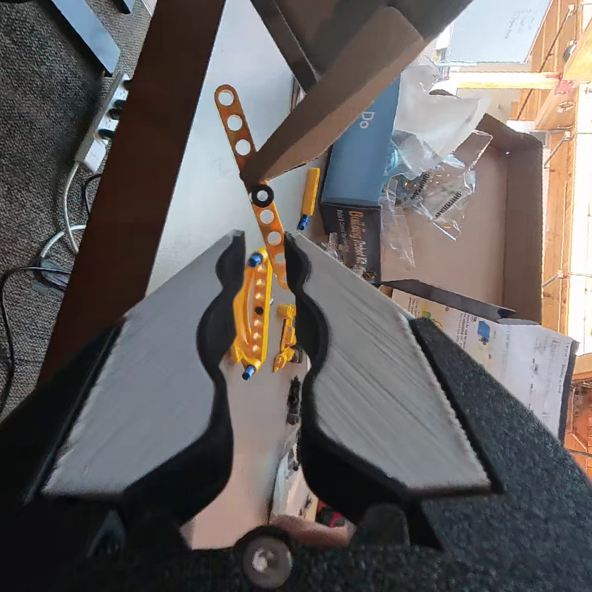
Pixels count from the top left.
| the point at (266, 426) / the point at (165, 88) distance (inches) | 10.5 |
| lens-to-point at (327, 41) distance (inches) | 4.8 |
| measured depth of the point at (497, 301) (inches) | 27.5 |
| lens-to-point at (349, 411) distance (inches) | 3.0 |
| depth to the point at (227, 149) (inches) | 7.7 |
| the point at (507, 312) depth value (inches) | 25.4 |
| less depth (the point at (266, 426) vs the point at (165, 88)) | point at (165, 88) |
